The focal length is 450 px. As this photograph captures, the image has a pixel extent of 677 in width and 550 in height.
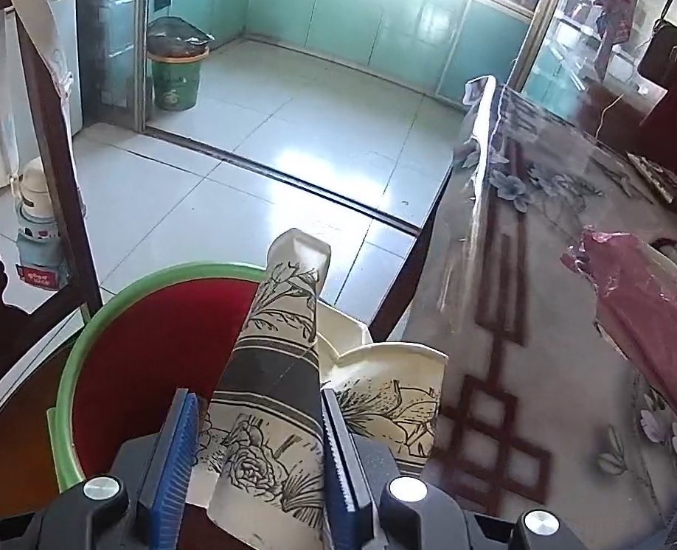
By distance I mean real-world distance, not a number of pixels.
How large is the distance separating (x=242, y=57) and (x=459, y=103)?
1275 mm

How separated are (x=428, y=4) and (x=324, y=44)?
69.9cm

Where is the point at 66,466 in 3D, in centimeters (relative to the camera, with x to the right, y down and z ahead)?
(-16.7, 12.2, 22.9)

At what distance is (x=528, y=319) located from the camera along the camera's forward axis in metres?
0.32

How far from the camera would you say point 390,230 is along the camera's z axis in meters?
1.57

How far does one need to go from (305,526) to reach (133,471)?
1.59 inches

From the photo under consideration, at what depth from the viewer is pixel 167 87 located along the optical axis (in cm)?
168.4

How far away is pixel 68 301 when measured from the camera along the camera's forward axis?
0.52 m

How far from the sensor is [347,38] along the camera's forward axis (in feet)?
8.10

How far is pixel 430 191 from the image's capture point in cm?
182.6

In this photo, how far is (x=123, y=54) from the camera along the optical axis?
141.9 cm

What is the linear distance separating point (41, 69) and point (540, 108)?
74.9 cm

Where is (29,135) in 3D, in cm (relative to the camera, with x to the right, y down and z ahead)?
(-34.1, -16.6, 40.8)

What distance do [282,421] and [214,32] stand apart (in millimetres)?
2660

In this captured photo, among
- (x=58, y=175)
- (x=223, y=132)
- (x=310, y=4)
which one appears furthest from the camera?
(x=310, y=4)

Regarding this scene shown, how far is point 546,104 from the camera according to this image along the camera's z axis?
116.2 centimetres

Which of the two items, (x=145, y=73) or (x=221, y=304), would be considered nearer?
(x=221, y=304)

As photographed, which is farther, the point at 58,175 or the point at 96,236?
the point at 96,236

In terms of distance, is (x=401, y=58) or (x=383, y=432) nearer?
(x=383, y=432)

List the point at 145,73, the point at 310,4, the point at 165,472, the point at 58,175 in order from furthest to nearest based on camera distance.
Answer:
the point at 310,4 → the point at 145,73 → the point at 58,175 → the point at 165,472

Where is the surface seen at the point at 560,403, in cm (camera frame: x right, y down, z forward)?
(15.4, 8.3, 27.4)

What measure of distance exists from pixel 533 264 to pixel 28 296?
0.60 metres

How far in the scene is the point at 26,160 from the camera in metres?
0.44
